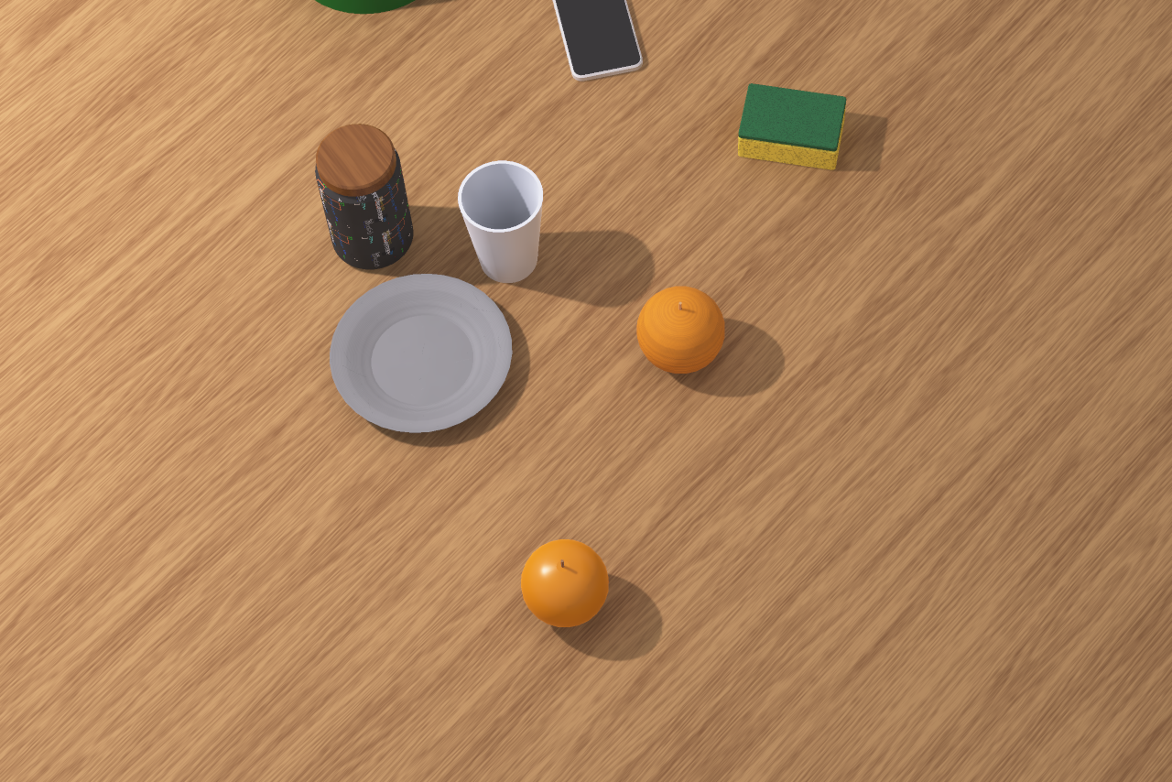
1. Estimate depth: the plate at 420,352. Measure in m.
Roughly 2.20 m.
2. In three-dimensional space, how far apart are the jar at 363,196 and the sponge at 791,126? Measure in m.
Best guess: 0.41 m.
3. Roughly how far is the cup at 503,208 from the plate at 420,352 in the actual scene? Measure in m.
~0.15 m
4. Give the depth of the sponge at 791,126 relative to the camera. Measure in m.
Roughly 2.26 m.
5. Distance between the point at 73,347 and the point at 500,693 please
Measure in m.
Roughly 0.52 m in a straight line.
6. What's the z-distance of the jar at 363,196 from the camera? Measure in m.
Estimated at 2.15 m.
